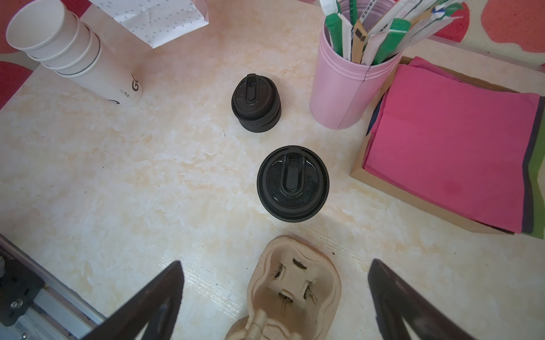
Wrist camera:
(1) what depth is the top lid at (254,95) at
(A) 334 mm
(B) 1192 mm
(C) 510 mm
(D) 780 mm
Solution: (A) 334 mm
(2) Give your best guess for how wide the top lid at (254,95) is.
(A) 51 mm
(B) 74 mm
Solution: (B) 74 mm
